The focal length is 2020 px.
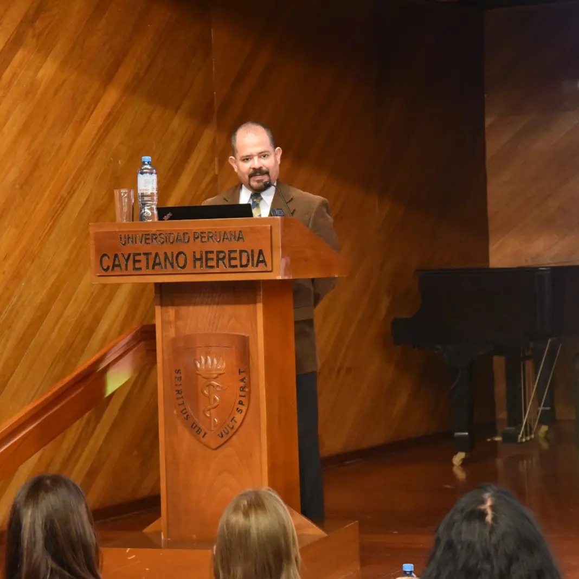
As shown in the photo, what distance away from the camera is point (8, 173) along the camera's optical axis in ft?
29.0

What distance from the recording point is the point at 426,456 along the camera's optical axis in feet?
40.2

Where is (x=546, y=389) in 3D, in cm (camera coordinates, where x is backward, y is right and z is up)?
(-1323, 168, -66)

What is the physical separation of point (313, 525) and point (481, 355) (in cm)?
612

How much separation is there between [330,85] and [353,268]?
114 centimetres

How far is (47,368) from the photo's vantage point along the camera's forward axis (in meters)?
9.20

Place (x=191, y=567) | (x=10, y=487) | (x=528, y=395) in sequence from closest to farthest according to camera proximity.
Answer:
1. (x=191, y=567)
2. (x=10, y=487)
3. (x=528, y=395)

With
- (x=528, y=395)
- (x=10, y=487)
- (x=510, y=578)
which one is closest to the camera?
(x=510, y=578)

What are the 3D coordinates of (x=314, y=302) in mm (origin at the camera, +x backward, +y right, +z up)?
(-7583, 95, -48)

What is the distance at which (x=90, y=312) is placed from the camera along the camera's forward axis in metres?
9.54

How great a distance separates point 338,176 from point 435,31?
1765 mm

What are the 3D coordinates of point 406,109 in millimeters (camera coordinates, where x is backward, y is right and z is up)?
(-12989, 756, 1161)

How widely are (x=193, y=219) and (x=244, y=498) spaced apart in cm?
257

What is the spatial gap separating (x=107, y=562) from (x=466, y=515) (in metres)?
3.47

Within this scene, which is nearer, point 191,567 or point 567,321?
point 191,567

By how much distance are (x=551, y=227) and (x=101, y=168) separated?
5.24m

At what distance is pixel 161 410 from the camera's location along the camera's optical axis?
671 cm

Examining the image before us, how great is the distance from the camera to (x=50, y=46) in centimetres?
913

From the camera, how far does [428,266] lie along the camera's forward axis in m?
13.3

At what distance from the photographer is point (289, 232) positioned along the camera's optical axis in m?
6.35

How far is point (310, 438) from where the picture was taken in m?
7.51

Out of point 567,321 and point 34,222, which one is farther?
point 567,321

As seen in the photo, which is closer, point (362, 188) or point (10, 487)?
point (10, 487)
